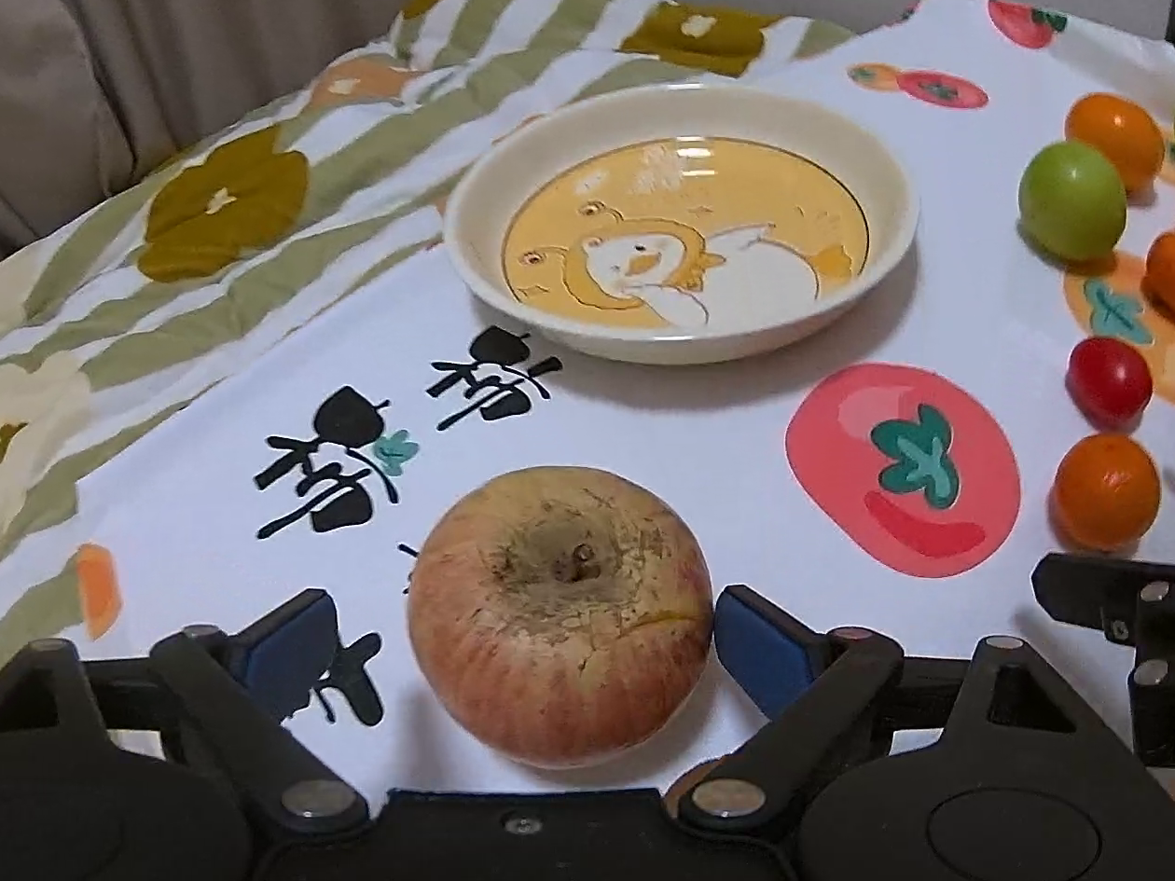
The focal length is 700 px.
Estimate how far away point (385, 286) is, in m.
0.324
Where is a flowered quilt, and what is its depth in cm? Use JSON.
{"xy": [70, 317], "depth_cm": 75.0}
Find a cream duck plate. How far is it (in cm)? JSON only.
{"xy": [891, 214], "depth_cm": 23.6}
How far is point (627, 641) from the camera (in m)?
0.131
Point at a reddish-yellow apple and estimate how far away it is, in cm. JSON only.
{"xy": [561, 615], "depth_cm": 13.3}
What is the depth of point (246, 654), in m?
0.109
